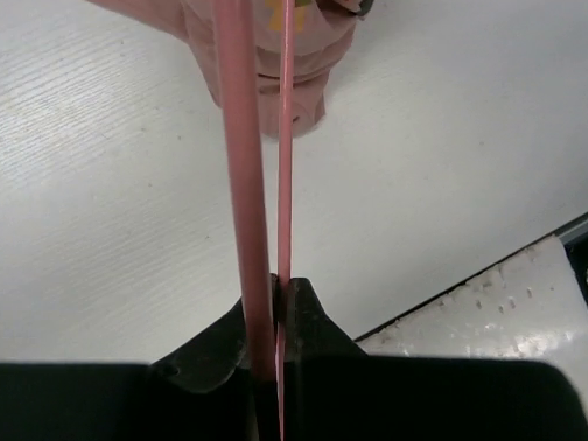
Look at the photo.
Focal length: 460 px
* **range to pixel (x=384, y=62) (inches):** 14
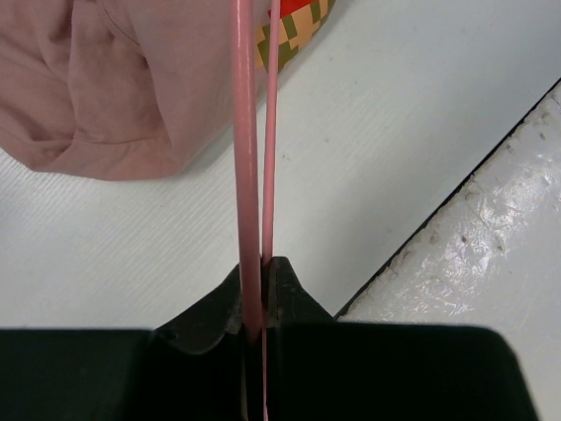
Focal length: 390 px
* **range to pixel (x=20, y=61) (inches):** 10
